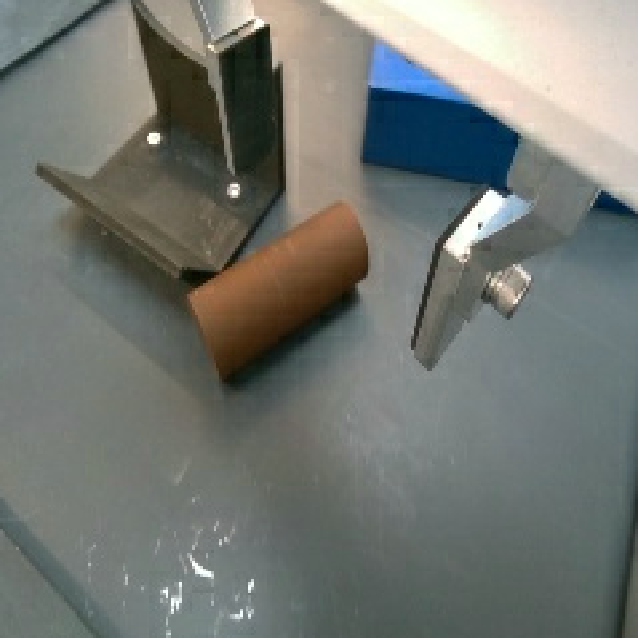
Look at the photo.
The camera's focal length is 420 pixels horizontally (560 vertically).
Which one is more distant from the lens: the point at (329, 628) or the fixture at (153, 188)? The fixture at (153, 188), I'd say.
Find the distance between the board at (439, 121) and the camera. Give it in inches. Close to 11.2 inches.
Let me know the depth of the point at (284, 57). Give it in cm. It's about 37.6 centimeters away.
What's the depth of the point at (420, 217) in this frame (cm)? The camera is 29.7 centimeters from the point at (420, 217).
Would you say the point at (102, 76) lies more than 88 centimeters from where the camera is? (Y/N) N
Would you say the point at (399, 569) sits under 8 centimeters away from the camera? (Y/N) N
